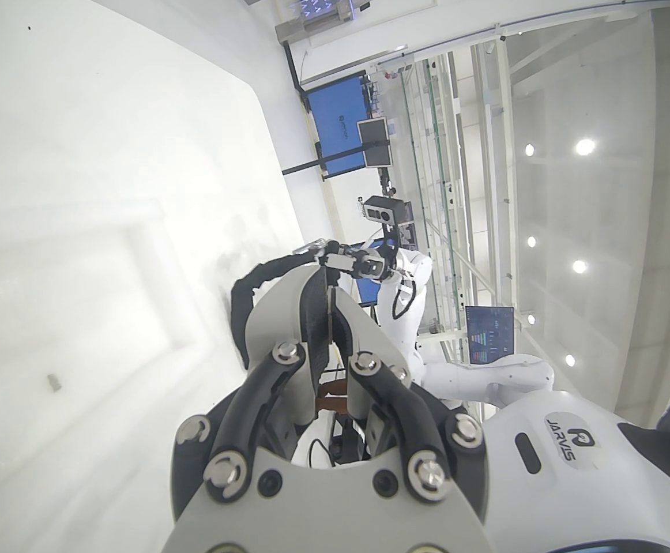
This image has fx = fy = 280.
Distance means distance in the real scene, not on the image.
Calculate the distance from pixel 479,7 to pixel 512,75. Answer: 1.38 m
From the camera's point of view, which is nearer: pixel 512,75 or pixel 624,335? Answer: Pixel 624,335
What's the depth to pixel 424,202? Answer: 5.33 m
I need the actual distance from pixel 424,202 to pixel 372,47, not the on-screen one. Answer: 2.62 m
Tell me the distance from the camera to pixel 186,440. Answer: 0.07 m
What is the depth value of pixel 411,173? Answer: 5.18 m
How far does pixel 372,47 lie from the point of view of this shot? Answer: 3.81 m
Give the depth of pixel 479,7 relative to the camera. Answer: 3.34 m
